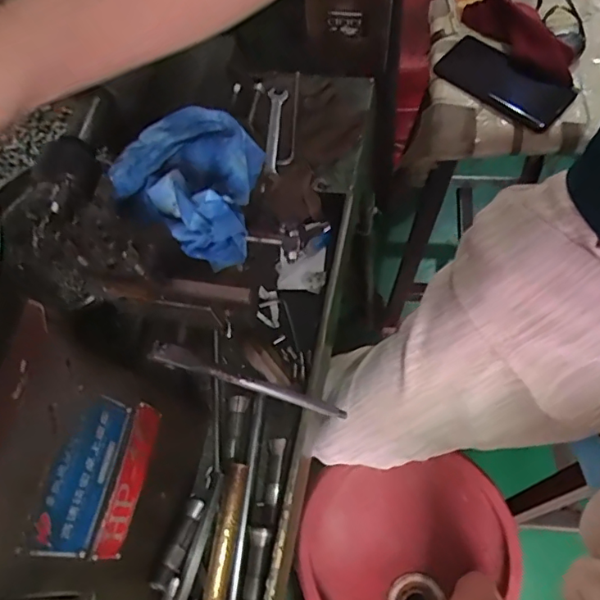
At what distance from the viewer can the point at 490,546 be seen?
28.13 inches

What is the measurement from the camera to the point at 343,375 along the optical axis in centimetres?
62.0

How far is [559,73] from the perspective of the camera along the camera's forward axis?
61.9cm

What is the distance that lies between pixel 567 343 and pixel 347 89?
1.273 feet

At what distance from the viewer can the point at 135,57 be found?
0.275 m

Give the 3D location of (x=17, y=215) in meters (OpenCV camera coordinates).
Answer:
(-0.237, -0.070, 0.435)

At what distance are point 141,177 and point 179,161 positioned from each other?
0.091 feet

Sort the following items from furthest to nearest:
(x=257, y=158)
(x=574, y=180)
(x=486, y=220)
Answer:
(x=486, y=220) → (x=574, y=180) → (x=257, y=158)

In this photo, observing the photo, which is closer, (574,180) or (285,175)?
(574,180)

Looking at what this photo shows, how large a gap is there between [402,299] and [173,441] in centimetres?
72.7

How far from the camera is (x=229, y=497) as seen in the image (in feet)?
1.516

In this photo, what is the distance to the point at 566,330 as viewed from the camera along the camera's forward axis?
40.5 centimetres

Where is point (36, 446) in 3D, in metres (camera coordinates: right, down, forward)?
(-0.153, 0.085, 0.301)

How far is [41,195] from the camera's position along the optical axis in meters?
0.352

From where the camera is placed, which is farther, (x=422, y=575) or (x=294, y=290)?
(x=422, y=575)

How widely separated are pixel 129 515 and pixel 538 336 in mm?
347

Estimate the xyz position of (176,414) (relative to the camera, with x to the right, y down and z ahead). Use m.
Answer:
(-0.113, 0.105, 0.476)

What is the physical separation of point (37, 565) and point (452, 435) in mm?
367

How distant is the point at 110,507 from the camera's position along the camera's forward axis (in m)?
0.365

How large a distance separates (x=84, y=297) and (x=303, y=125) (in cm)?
33.7

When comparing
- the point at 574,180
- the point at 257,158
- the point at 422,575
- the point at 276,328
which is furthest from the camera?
the point at 422,575

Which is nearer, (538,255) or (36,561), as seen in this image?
(36,561)

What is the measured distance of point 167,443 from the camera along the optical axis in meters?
0.470
